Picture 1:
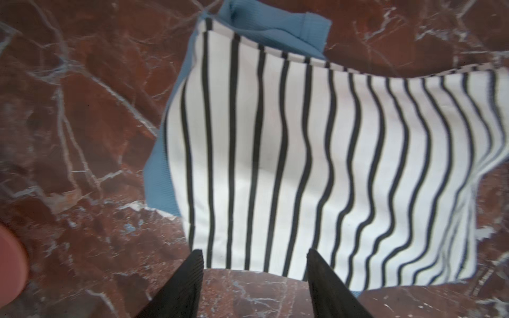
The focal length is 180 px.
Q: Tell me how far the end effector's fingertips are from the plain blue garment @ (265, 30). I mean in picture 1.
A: That's about 15.2cm.
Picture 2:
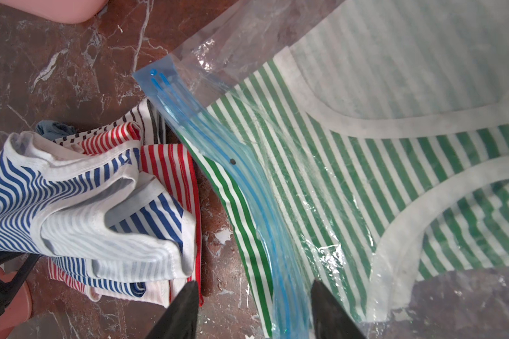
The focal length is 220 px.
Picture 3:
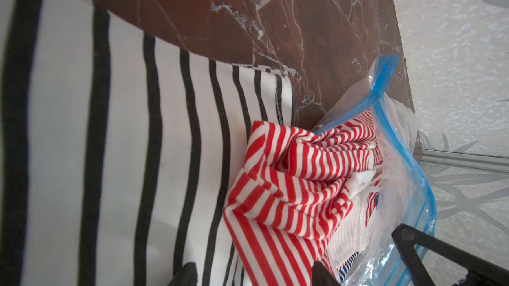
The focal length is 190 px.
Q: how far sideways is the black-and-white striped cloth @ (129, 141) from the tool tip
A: Estimate: 4.7cm left.
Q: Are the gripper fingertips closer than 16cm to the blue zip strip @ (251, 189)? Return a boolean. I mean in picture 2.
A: True
